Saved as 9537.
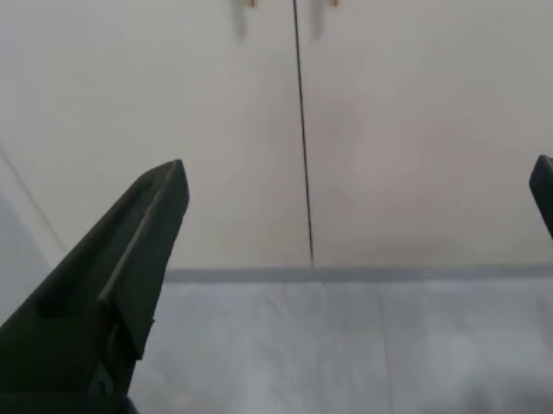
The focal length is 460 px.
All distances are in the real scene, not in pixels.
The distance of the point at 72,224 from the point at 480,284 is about 29.5 inches.
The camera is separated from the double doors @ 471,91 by 21.3 inches.
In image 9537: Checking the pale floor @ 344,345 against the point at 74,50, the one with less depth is the point at 74,50.
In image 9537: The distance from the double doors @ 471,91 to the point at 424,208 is 8.4 inches.
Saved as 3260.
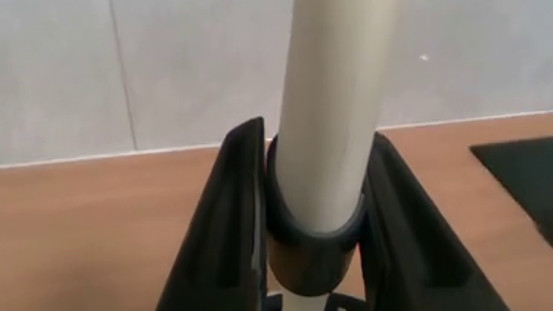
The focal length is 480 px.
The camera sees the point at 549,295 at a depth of 21.8 inches.
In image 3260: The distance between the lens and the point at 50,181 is 25.1 inches.
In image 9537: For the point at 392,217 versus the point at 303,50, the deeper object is the point at 392,217.
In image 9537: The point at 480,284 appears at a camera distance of 34.9 inches.
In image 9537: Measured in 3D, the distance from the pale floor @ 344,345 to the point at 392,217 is 10.9 inches.
